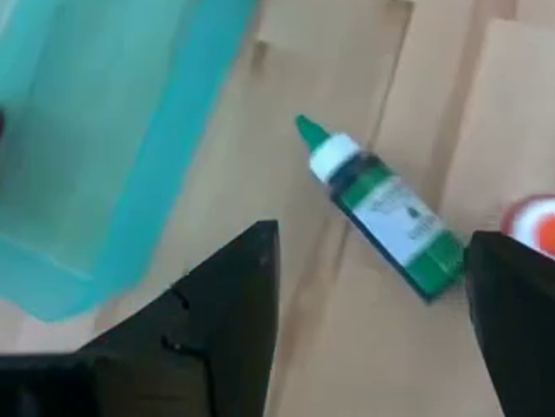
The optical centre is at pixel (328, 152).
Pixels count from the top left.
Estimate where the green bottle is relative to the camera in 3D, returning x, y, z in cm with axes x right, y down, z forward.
3.0, 3.0, 26.9
